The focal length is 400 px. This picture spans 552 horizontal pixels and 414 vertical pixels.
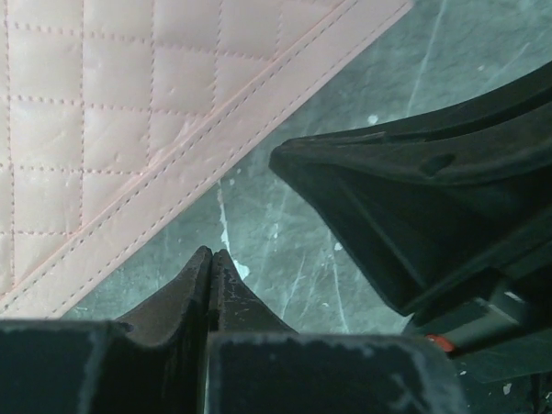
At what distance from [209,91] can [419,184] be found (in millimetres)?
80

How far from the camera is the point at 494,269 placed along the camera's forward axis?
10.7 centimetres

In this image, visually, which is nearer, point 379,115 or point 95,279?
point 95,279

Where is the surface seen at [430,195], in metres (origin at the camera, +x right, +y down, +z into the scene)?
(0.044, -0.003, 0.120)

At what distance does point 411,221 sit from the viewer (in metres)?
0.13

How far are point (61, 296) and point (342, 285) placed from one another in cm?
21.5

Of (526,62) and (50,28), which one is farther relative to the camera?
(526,62)

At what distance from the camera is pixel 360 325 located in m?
0.32

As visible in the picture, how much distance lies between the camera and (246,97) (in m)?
0.15

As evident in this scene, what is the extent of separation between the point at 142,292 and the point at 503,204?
0.22m

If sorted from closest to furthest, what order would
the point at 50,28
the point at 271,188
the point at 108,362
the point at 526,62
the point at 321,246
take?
the point at 108,362 → the point at 50,28 → the point at 271,188 → the point at 321,246 → the point at 526,62

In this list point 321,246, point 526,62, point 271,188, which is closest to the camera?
point 271,188

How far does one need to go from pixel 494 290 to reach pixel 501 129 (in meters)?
0.04

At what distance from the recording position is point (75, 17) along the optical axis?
4.98 inches

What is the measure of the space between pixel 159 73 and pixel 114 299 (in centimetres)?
16.8

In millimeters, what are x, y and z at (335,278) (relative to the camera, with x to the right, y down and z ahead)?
(44, 54, 305)

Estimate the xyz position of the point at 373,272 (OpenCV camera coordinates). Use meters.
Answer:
(0.036, 0.024, 0.152)

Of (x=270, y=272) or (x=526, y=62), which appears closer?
(x=270, y=272)

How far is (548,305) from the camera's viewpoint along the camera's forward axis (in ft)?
0.34

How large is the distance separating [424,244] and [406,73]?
0.651ft

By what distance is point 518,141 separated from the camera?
0.09 m

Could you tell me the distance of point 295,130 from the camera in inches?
10.74

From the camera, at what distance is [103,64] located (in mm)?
132
